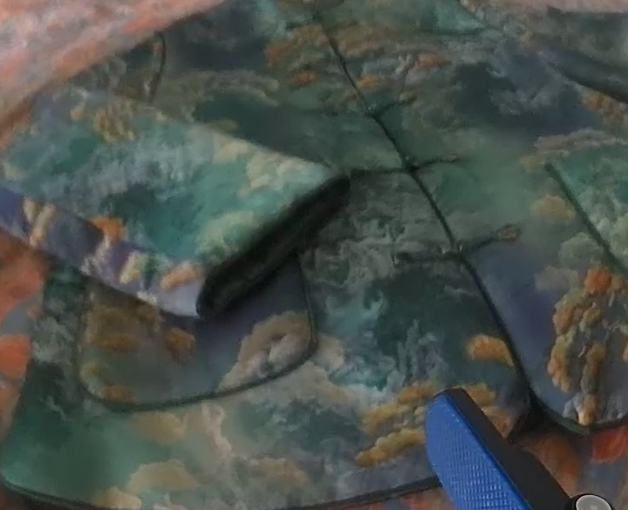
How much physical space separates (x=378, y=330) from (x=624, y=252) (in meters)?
0.203

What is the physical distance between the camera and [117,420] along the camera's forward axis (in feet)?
0.948

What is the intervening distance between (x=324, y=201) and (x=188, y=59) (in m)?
0.350

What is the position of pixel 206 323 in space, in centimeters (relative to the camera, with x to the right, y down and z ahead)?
(-6.7, 4.3, 33.4)

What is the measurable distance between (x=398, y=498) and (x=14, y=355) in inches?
10.93

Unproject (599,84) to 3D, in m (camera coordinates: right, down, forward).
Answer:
(0.347, -0.193, 0.554)

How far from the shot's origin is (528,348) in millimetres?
306

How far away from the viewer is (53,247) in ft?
1.233

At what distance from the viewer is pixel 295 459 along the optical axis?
275 mm

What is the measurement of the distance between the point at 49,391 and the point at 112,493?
0.082m

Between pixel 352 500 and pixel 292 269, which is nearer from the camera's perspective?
pixel 352 500

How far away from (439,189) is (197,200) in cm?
18.5

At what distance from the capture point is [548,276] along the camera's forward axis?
1.127 ft

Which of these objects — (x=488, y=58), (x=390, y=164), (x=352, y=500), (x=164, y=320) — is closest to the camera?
(x=352, y=500)

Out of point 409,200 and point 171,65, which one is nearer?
point 409,200

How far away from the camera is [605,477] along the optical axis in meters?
0.274

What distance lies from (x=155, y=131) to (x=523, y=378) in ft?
1.180

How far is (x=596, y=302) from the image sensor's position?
1.072 ft

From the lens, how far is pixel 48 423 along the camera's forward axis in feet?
0.932

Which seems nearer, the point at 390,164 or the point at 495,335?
the point at 495,335

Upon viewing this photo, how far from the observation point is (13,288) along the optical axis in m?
0.390

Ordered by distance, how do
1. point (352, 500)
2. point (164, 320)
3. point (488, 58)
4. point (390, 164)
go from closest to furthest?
point (352, 500)
point (164, 320)
point (390, 164)
point (488, 58)

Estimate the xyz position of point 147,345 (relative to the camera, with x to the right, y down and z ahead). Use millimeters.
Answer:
(-103, 58, 326)
